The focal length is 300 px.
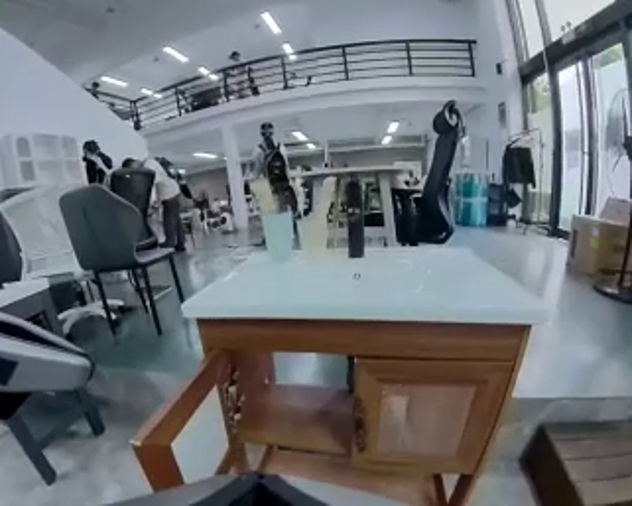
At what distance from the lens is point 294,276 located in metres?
0.621

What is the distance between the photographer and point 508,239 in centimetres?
371.0

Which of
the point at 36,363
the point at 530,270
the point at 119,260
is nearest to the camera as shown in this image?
the point at 36,363

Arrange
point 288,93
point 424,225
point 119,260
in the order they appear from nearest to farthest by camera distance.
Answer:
point 119,260
point 424,225
point 288,93

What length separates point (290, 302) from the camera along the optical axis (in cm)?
47.1

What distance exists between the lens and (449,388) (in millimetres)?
476

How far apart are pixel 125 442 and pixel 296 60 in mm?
7067

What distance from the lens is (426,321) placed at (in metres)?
0.447

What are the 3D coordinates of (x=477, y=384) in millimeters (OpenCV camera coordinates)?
(289, 211, 464)

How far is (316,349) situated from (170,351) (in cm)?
106.0

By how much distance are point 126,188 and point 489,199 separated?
5.238m

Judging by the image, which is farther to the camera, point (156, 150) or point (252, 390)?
point (156, 150)

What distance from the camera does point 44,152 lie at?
2.602 m

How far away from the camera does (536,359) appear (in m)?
1.029

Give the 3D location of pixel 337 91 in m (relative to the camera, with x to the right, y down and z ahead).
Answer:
(0.471, -3.082, 5.702)

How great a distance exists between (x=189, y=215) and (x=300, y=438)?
5986 millimetres

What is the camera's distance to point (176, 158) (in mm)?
6273

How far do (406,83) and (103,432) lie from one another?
662.2cm

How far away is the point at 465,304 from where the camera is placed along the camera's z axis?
438mm

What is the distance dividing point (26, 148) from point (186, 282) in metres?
2.425

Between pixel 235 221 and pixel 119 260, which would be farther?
pixel 235 221

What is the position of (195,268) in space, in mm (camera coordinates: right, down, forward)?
(-1267, 132, 3012)

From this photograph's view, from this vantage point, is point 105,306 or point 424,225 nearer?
point 105,306
